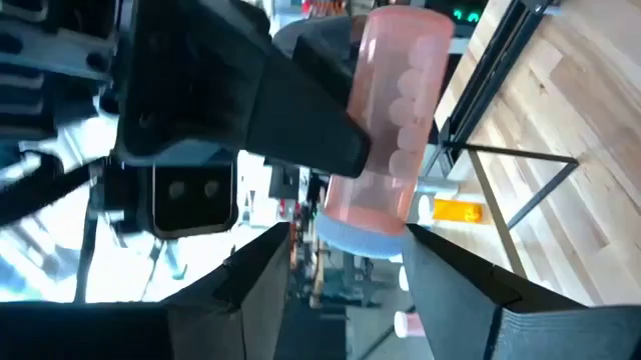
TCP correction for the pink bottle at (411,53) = Right: 1.4 cm, then up: 5.9 cm
